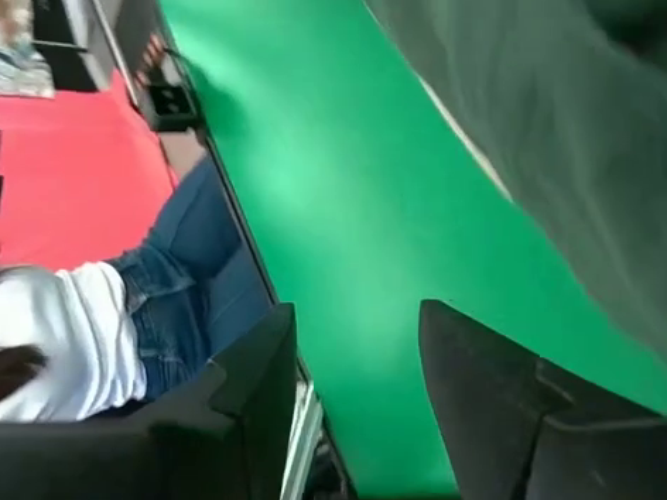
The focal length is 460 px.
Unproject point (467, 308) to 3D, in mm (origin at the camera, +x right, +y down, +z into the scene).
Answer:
(84, 37, 293)

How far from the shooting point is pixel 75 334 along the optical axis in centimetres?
70.4

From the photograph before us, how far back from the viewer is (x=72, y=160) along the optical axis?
2.28m

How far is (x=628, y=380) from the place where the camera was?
23.3 cm

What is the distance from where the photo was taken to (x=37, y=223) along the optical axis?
201.9cm

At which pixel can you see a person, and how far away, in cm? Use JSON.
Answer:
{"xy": [33, 335], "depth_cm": 66.8}

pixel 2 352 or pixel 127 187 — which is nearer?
pixel 2 352

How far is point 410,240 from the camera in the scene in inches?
12.46

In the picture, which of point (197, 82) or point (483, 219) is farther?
point (197, 82)

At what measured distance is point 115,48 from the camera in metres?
2.65

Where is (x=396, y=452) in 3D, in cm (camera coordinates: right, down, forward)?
(4.9, 15.9, 35.9)

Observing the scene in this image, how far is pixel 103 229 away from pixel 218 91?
195.8cm

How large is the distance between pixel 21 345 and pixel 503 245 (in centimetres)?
70.0

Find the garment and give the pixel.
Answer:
(625, 125)

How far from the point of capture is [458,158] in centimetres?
28.0

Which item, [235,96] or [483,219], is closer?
[483,219]

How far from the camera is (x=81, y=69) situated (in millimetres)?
2837

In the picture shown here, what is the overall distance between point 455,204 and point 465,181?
15mm
